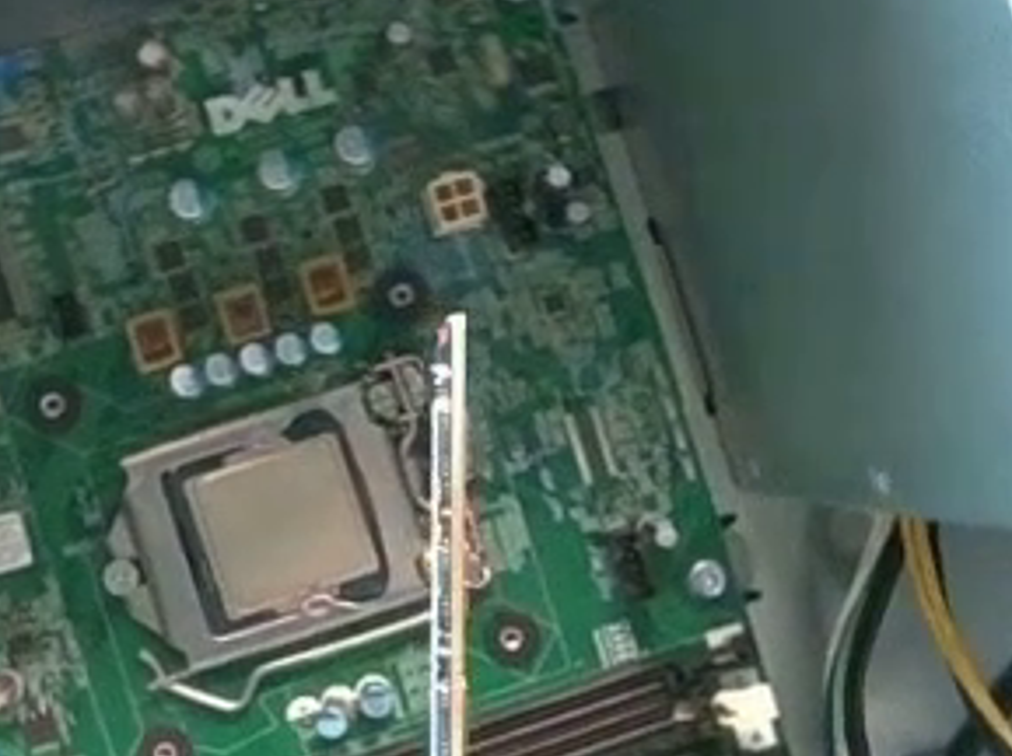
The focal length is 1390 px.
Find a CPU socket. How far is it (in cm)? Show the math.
Position in the image: (271, 526)
Edge pixels: (144, 576), (403, 489)
Apparent span = sqrt((403 - 144)^2 + (576 - 489)^2) = 273 px
Real span ≈ 5.5 cm
Distance from the camera = focal length * real span / apparent span = 1390 * 5.5 / 273 = 28.0 cm
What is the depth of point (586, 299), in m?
0.29
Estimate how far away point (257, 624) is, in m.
0.28
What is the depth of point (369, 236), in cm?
28.9
